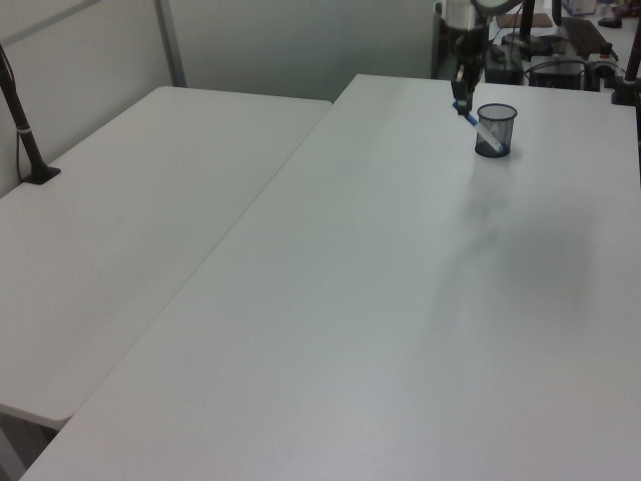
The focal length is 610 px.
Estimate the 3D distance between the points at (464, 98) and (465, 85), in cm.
3.5
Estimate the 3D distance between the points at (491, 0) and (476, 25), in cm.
13.9
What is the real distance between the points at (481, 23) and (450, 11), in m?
0.060
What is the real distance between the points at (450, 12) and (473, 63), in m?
0.120
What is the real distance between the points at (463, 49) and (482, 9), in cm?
14.9
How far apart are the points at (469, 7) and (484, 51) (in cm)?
9.7
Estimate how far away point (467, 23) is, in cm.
110.3
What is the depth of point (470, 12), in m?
1.091
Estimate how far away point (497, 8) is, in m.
0.975
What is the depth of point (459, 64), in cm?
116.0
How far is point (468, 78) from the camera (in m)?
1.181
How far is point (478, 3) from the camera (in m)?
0.984
